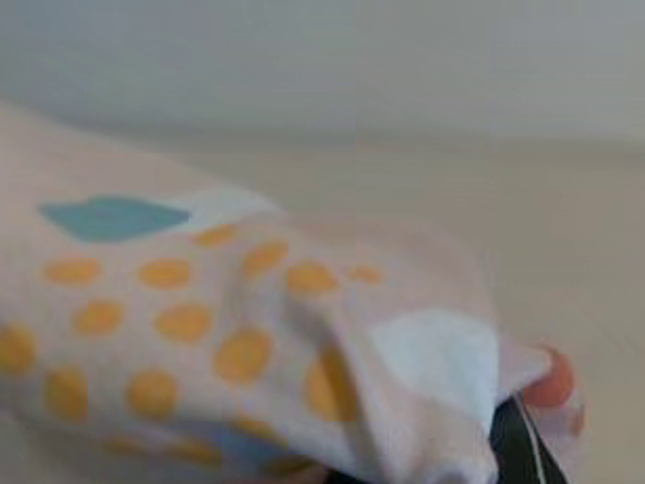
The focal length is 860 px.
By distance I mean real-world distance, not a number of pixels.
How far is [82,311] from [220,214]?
33 mm

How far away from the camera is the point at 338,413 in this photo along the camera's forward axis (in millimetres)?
81

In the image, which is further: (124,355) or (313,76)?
(313,76)

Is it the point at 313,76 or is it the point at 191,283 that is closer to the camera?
the point at 191,283

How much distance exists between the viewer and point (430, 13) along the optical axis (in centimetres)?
77.9

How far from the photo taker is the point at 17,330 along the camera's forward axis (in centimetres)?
11.1

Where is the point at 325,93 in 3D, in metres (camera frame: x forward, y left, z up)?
(0.829, -0.004, 0.143)

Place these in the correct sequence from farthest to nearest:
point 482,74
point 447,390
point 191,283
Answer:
point 482,74 → point 191,283 → point 447,390

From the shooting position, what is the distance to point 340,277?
3.75 inches

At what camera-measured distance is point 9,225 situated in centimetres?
13.3

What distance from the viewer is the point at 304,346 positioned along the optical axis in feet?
0.29

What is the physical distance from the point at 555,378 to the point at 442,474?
2.7 cm

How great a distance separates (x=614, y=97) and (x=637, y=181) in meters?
0.09

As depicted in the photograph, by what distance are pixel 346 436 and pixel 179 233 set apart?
0.06 meters

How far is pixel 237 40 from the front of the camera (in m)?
0.80

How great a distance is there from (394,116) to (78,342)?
758 millimetres

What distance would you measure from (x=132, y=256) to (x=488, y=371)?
0.06m

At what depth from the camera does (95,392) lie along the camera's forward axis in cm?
10.1

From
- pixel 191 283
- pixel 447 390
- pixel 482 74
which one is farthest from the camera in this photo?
pixel 482 74

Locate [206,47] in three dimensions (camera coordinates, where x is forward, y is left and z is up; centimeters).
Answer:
(80.0, 10.7, 18.0)

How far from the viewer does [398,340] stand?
0.09 metres

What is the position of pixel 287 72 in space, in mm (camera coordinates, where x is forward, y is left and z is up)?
(815, 32, 161)

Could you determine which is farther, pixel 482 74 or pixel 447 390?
pixel 482 74
